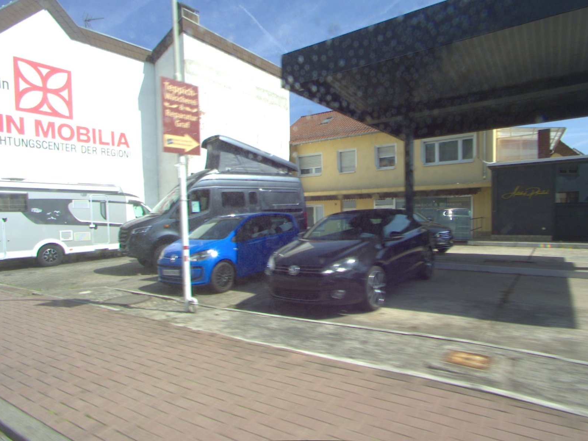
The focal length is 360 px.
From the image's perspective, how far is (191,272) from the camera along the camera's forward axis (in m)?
7.12

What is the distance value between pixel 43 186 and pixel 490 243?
1616cm

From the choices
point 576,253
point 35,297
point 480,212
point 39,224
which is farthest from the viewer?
point 480,212

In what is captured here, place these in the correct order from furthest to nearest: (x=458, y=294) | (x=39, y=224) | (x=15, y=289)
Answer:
(x=39, y=224) → (x=15, y=289) → (x=458, y=294)

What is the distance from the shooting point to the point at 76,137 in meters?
16.4

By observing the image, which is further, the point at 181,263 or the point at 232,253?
the point at 232,253

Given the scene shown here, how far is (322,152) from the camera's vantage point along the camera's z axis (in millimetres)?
22348

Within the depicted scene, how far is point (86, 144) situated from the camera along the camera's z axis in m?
16.6

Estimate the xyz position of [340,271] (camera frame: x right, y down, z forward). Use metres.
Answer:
(0.71, 0.75, 5.44)

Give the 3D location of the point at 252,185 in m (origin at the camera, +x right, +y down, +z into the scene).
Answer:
(-1.39, -1.14, 12.19)

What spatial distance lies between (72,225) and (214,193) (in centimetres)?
617

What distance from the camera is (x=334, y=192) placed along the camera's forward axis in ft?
68.3

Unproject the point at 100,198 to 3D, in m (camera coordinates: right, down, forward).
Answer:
(-7.48, -0.81, 14.37)

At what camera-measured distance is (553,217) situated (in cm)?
1275

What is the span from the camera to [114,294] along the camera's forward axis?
22.2ft

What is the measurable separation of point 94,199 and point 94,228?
1046 mm

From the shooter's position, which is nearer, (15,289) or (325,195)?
(15,289)

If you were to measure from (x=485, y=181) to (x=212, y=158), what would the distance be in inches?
412

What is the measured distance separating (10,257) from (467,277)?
45.0 feet

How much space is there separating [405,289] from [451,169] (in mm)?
13526

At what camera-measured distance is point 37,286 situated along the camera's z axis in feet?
28.3

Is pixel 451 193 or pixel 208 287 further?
pixel 451 193

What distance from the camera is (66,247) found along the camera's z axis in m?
13.4
